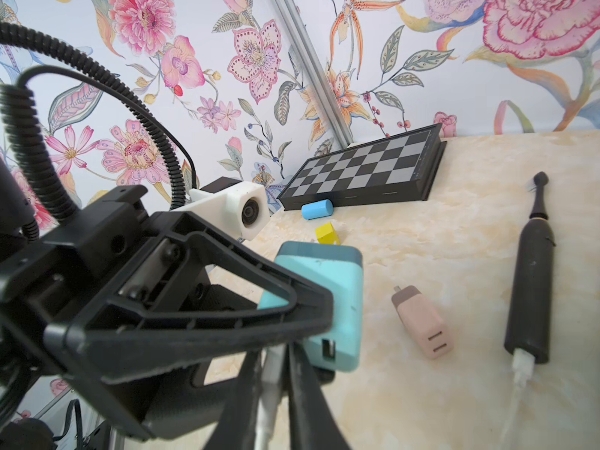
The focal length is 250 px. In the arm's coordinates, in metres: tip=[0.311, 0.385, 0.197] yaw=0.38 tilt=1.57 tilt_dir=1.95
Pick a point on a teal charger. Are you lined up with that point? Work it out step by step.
Teal charger: at (332, 264)
Going straight down, the gripper lands at: (276, 359)
Offset right in the image ≈ 0.032 m
Offset up in the image ≈ 0.028 m
Image right, in the arm's axes = (cos(yaw), sin(yaw)) = (cos(0.38), sin(0.38)) = (0.929, 0.371)
Image up, in the arm's axes = (-sin(yaw), cos(yaw)) = (-0.371, 0.929)
Move = offset right * image right + offset up * image up = 0.032 * (0.929, 0.371) + 0.028 * (-0.371, 0.929) = (0.019, 0.038) m
Target = tip + move = (0.311, 0.385) + (0.019, 0.038) = (0.330, 0.423) m
Length of the move = sqrt(0.019^2 + 0.038^2) = 0.042 m
Lined up (within 0.02 m)? 0.042 >= 0.02, so no
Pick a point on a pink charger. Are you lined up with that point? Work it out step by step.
Pink charger: at (422, 319)
Going straight down, the gripper lands at: (276, 359)
Offset right in the image ≈ 0.065 m
Offset up in the image ≈ 0.099 m
Image right, in the arm's axes = (cos(yaw), sin(yaw)) = (cos(0.38), sin(0.38)) = (0.929, 0.371)
Image up, in the arm's axes = (-sin(yaw), cos(yaw)) = (-0.371, 0.929)
Move = offset right * image right + offset up * image up = 0.065 * (0.929, 0.371) + 0.099 * (-0.371, 0.929) = (0.024, 0.116) m
Target = tip + move = (0.311, 0.385) + (0.024, 0.116) = (0.335, 0.501) m
Length of the move = sqrt(0.024^2 + 0.116^2) = 0.118 m
Lined up (within 0.02 m)? 0.118 >= 0.02, so no
